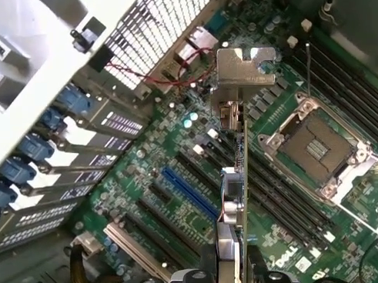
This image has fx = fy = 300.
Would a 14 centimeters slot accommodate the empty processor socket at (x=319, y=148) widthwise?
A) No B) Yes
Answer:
B
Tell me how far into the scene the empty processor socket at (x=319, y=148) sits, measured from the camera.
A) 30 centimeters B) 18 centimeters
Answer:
A
